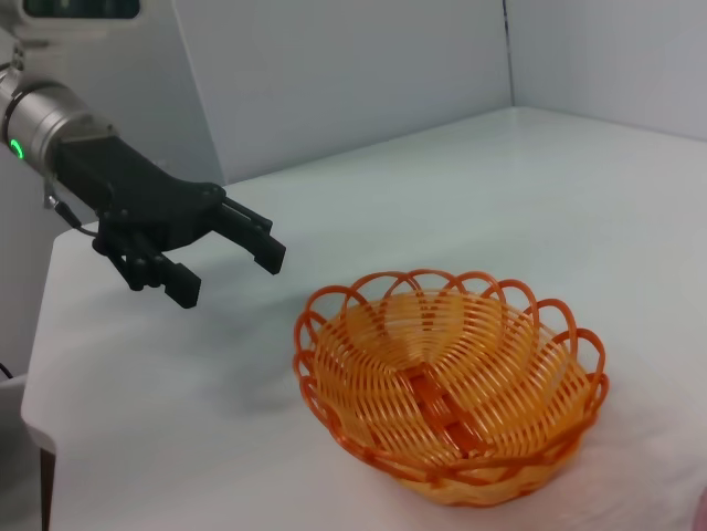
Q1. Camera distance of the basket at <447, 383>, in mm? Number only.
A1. 330

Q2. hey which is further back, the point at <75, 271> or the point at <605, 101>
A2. point at <605, 101>

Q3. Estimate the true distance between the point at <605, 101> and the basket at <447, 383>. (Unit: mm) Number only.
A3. 504

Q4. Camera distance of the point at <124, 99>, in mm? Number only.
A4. 1062

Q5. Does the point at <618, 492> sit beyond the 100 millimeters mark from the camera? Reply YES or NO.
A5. YES.

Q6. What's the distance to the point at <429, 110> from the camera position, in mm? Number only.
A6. 881

